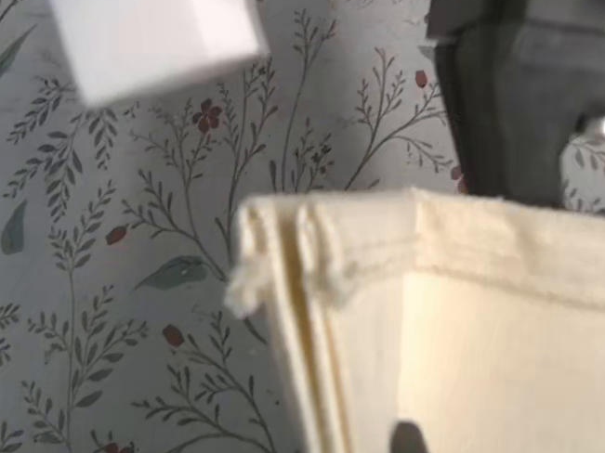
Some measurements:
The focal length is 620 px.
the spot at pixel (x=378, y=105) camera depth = 0.286m.
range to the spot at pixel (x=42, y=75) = 0.316m.
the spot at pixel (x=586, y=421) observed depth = 0.114m.
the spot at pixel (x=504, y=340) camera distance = 0.115m.
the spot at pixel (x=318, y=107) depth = 0.291m.
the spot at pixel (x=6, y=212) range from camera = 0.305m.
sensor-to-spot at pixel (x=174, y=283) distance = 0.287m.
